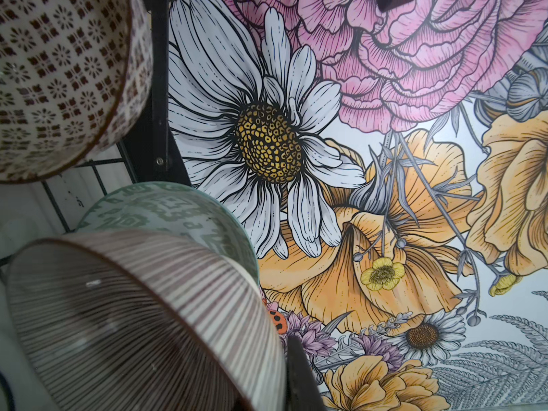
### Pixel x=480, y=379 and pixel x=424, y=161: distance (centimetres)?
41.5 centimetres

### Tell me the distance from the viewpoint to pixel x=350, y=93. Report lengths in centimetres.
28.5 centimetres

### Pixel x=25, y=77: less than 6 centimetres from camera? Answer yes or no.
no

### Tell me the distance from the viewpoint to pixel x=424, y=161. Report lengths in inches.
11.8 inches

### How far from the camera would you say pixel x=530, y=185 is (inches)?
11.8 inches

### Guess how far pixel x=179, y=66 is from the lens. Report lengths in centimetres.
29.4 centimetres

